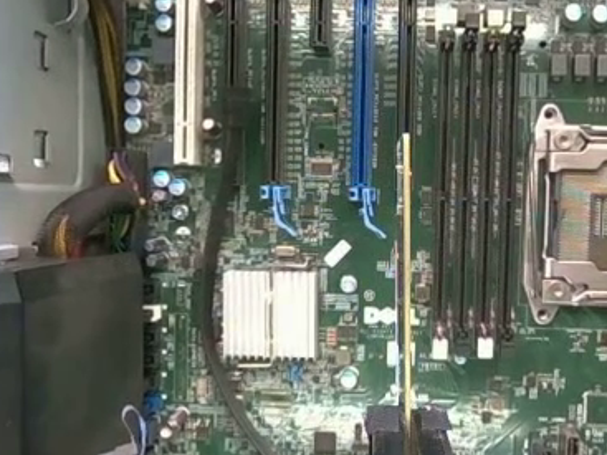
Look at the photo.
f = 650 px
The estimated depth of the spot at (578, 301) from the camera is 29 centimeters.
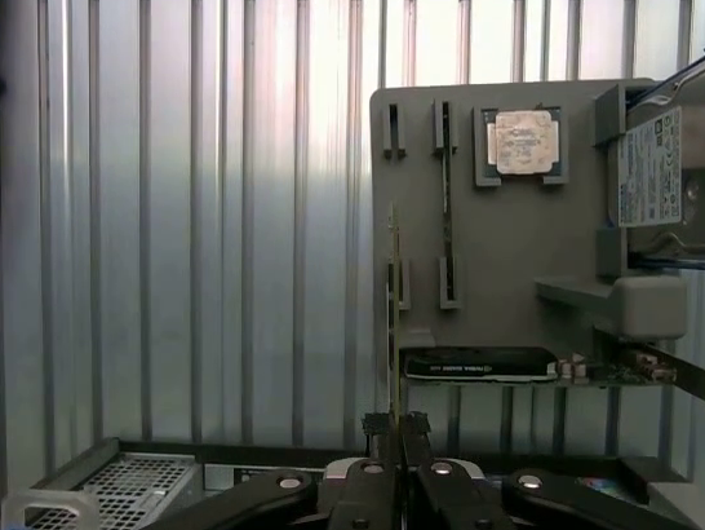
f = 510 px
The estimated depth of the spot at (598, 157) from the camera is 36 centimeters.
